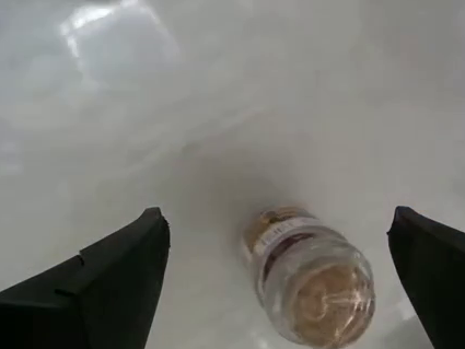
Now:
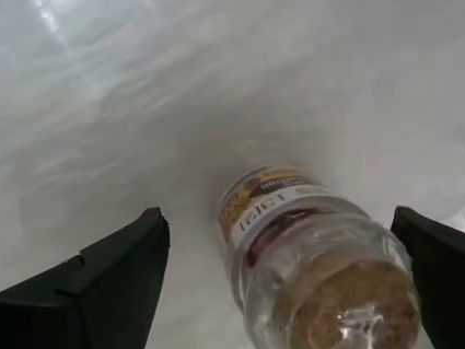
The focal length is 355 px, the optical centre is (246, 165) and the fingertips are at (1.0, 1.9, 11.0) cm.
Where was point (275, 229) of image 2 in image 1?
[285, 245]
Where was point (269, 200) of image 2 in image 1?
[283, 226]
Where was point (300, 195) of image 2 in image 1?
[303, 224]
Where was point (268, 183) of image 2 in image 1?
[282, 214]
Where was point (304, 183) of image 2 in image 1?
[306, 216]
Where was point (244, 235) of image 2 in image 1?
[265, 248]
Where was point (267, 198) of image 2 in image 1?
[281, 224]
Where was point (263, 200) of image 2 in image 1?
[278, 226]
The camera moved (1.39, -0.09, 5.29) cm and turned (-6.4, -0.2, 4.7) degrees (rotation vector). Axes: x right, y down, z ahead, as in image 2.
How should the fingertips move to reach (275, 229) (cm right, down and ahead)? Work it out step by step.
Same point in image 1: (285, 245)
Lens distortion: small
Corrected for the turn = (285, 245) rotated by (6.4, 0.2, -4.7) degrees = (290, 201)
Parallax in y = 201 - 229 = -28 px
Pixels from centre = 201 - 165 = 36 px
Depth = (focal length · move down - pixels from centre · move ahead) / parallax = (355 · (-0.09) - 36 · 5.29) / (-28) = (-31.95 - 190.44) / (-28) = -222.39 / (-28) = 7.9 cm
Right of the camera = (x - centre x) · depth / focal length = (275 - 246) · 7.9 / 355 = 0.6 cm
Down from the camera = (y - centre y) · depth / focal length = (229 - 165) · 7.9 / 355 = 1.4 cm
From the fingertips = (right, down, depth) - fingertips = (0.6, 1.4, 7.9) - (1.0, 1.9, 11.0) = (-0.4, -0.5, -3.1) cm
Between the fingers? maybe
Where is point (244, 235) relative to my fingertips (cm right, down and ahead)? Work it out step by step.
Same point in image 1: (265, 248)
Lens distortion: small
Corrected for the turn = (265, 248) rotated by (6.4, 0.2, -4.7) degrees = (271, 205)
Parallax in y = 205 - 235 = -30 px
Pixels from centre = 205 - 165 = 40 px
Depth = (focal length · move down - pixels from centre · move ahead) / parallax = (355 · (-0.09) - 40 · 5.29) / (-30) = (-31.95 - 211.6) / (-30) = -243.55 / (-30) = 8.1 cm
Right of the camera = (x - centre x) · depth / focal length = (244 - 246) · 8.1 / 355 = 0.0 cm
Down from the camera = (y - centre y) · depth / focal length = (235 - 165) · 8.1 / 355 = 1.6 cm
From the fingertips = (right, down, depth) - fingertips = (0.0, 1.6, 8.1) - (1.0, 1.9, 11.0) = (-1.0, -0.3, -2.9) cm
Between the fingers? maybe
